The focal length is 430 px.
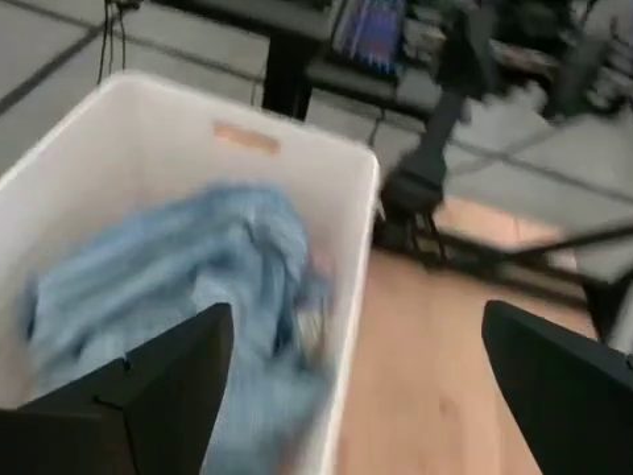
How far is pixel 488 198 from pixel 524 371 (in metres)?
2.390

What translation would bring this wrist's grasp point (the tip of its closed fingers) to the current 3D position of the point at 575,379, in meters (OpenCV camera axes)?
(0.035, 0.004, -0.037)

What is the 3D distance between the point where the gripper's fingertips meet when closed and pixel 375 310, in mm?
496

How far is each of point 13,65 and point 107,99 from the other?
2217 millimetres

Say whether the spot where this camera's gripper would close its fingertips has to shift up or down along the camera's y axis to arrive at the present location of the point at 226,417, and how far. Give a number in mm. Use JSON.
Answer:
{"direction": "down", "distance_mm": 99}

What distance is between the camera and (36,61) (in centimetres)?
214.5

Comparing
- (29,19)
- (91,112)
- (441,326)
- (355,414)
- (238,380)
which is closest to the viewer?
(238,380)

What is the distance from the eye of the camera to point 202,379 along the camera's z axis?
0.084 metres

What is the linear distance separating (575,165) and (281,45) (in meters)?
2.555

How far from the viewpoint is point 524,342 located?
0.087 meters

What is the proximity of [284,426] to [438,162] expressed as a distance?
41.3cm

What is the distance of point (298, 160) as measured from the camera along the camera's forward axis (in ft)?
1.580

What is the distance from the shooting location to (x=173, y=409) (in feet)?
0.237

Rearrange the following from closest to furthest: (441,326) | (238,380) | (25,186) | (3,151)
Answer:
(238,380)
(25,186)
(441,326)
(3,151)

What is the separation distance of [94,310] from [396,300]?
0.411 m

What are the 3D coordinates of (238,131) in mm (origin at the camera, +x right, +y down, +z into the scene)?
(-87, -117, 472)

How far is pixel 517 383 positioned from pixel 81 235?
0.440 m

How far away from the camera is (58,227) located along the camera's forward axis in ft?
1.285

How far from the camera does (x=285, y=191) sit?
514 millimetres

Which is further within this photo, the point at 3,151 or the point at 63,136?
the point at 3,151

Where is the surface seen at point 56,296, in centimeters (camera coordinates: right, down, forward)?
(-19.4, 4.4, 31.5)

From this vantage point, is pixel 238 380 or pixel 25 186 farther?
pixel 25 186

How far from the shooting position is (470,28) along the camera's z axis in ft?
0.970

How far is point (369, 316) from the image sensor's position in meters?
0.585

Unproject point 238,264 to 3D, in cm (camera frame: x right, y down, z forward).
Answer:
(-6.1, 2.1, 33.3)

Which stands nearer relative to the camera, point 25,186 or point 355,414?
point 25,186

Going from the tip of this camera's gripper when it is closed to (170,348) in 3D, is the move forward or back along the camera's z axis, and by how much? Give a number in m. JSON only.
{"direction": "back", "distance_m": 0.032}
